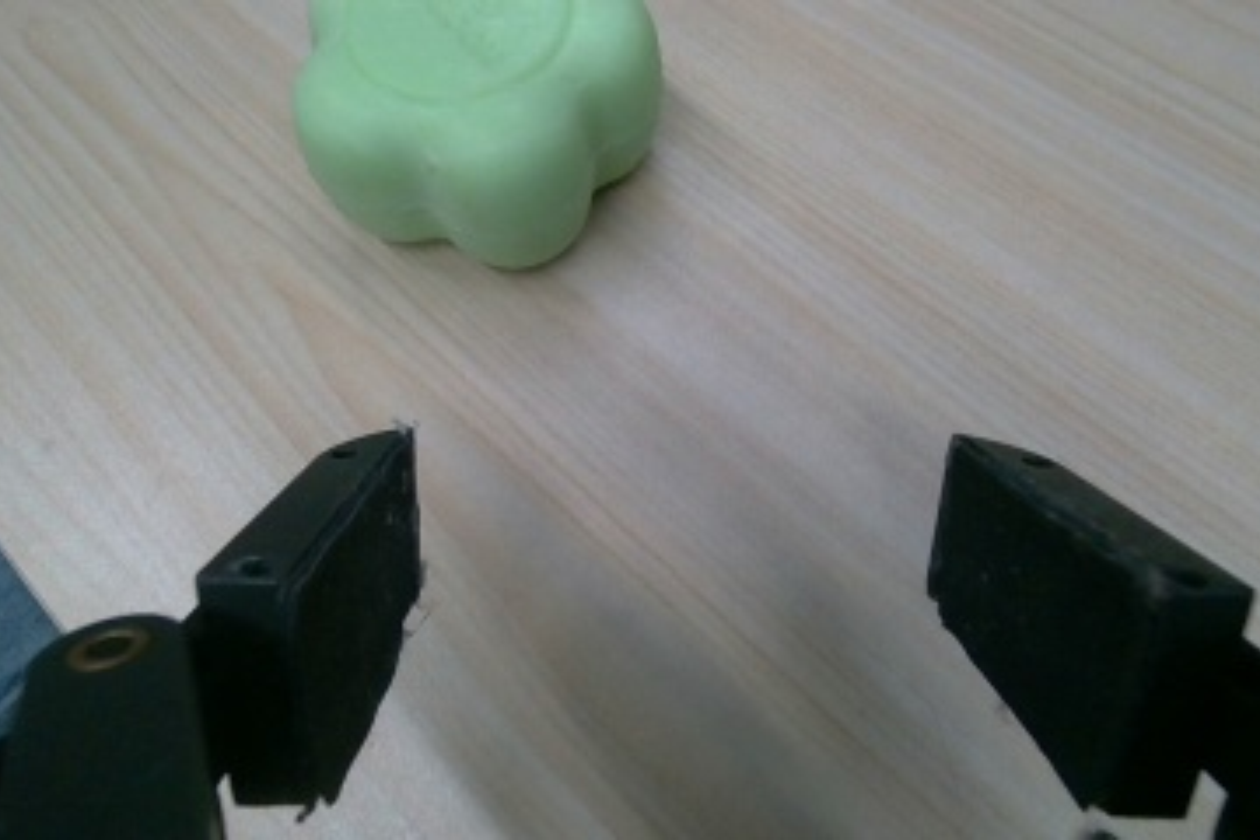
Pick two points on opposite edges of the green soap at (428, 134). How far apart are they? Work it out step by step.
True size ≈ 6.2 cm
Edges: (299, 134), (652, 134)
Size in the image = 652 − 299 = 353 px
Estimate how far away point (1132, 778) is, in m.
0.068
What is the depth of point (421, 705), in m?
0.124
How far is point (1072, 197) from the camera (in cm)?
15.2
